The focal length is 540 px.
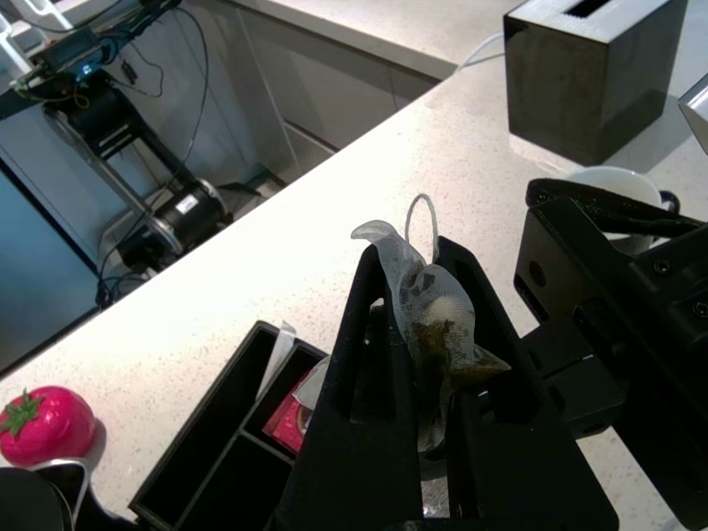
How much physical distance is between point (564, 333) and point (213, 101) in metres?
1.699

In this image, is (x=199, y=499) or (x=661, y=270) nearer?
(x=661, y=270)

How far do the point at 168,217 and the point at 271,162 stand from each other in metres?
0.565

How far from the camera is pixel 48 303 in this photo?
172.8 cm

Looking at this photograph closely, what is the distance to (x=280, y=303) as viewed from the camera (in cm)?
58.3

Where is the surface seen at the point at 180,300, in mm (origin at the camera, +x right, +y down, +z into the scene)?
(-194, 41, 619)

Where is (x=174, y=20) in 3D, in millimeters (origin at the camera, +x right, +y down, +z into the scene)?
(-486, -666, 1518)

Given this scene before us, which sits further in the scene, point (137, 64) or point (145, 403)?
point (137, 64)

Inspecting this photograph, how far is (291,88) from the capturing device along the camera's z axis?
1.333 metres

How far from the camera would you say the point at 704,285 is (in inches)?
5.99

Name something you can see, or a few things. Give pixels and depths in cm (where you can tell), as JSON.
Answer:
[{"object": "tea bag", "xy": [432, 311]}, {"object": "black tissue box", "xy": [591, 60], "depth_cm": 51.3}, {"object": "cup", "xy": [617, 186]}]

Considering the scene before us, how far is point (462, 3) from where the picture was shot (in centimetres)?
92.0

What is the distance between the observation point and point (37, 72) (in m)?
1.145

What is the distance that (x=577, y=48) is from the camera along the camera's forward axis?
1.696 ft

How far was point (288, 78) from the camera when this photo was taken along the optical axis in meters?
1.314

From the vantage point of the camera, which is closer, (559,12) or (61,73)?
(559,12)

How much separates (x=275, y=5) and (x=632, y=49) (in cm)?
78.5

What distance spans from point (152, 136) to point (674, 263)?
142.9 centimetres
